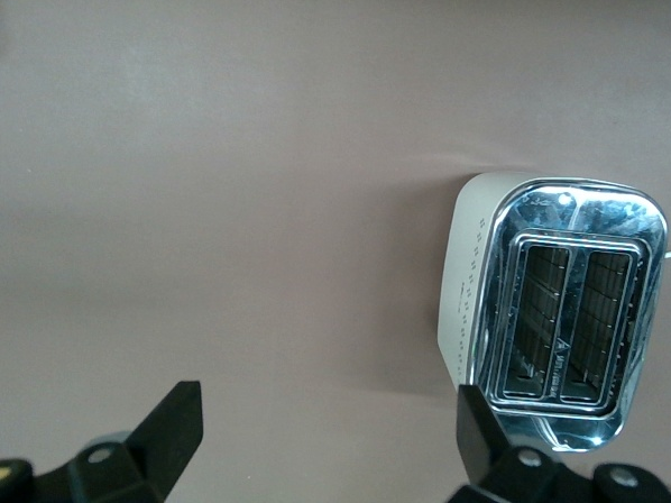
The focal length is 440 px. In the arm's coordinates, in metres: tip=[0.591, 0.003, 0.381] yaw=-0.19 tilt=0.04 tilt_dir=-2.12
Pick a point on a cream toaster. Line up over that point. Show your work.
Cream toaster: at (567, 313)
Going straight down, the gripper lands at: (355, 235)
Gap right in the picture ≈ 0.186 m
Gap up in the picture ≈ -0.043 m
Picture right, in the arm's axes = (cos(yaw), sin(yaw)) = (cos(-0.19), sin(-0.19)) = (0.982, -0.189)
Picture up, in the arm's axes = (-sin(yaw), cos(yaw)) = (0.189, 0.982)
Move = gap right * picture right + gap up * picture up = 0.186 * (0.982, -0.189) + (-0.043) * (0.189, 0.982) = (0.175, -0.077) m
New position = tip + move = (0.591, 0.003) + (0.175, -0.077) = (0.766, -0.074) m
Distance to move = sqrt(0.175^2 + (-0.077)^2) = 0.191 m
Lined up before the move (within 0.02 m)? 0.191 >= 0.02, so no
